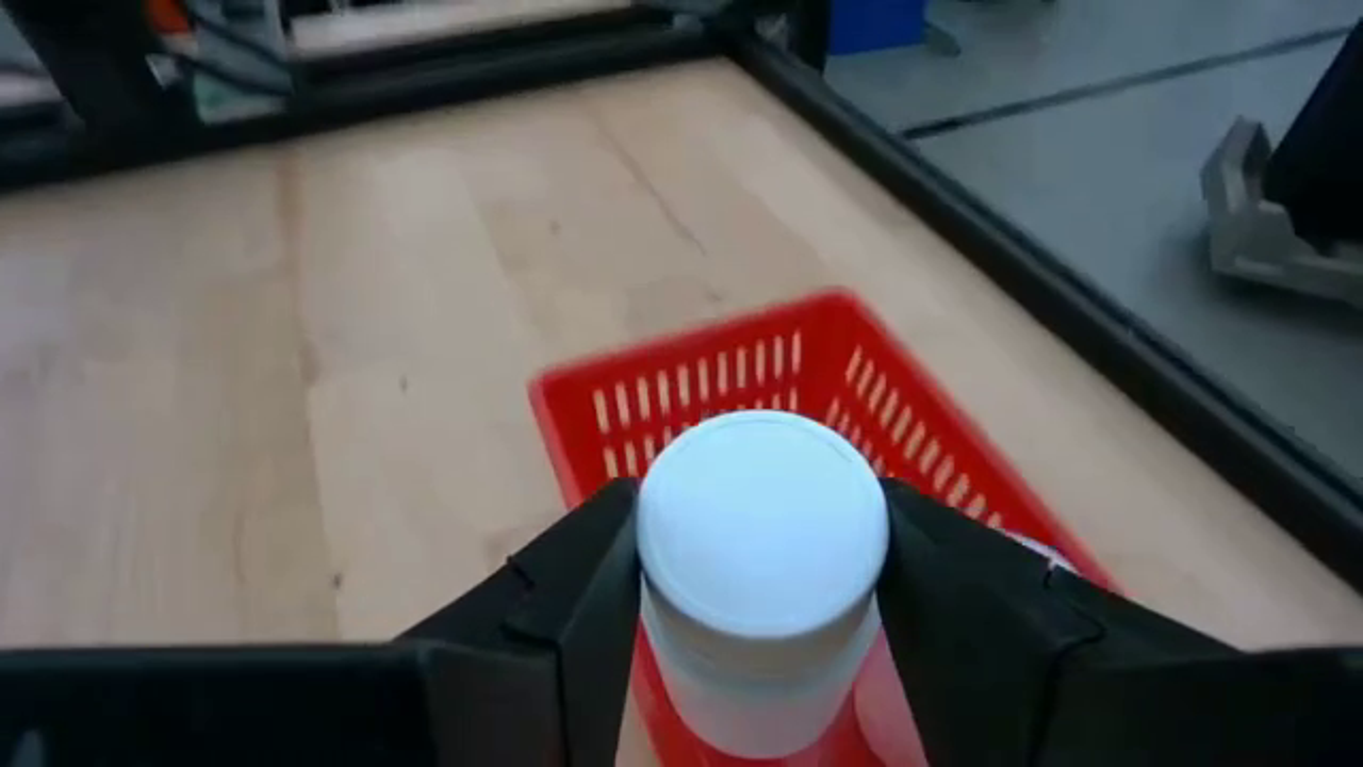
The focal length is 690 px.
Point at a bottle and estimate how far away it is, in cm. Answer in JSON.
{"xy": [763, 525], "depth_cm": 9.4}
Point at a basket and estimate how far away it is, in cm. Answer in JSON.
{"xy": [806, 358], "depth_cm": 23.9}
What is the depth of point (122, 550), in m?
0.23
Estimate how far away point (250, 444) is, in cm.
25.5
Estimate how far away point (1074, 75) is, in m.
2.44
